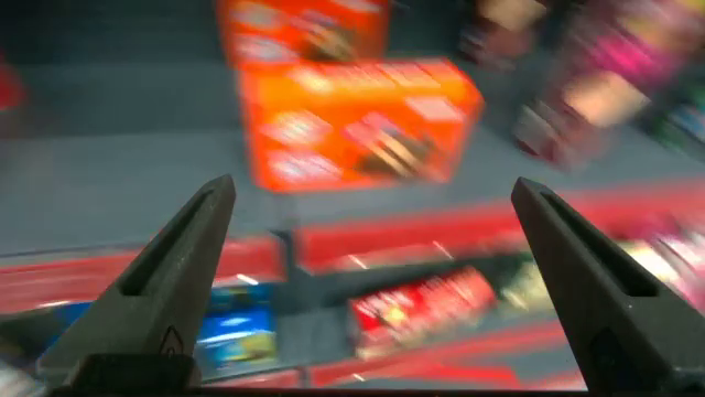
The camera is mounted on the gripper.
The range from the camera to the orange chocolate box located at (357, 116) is 27.7 centimetres.
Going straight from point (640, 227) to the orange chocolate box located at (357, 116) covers 32.6 centimetres.
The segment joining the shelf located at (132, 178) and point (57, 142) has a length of 10.2 centimetres.
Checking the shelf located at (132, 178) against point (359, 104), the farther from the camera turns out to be the shelf located at (132, 178).
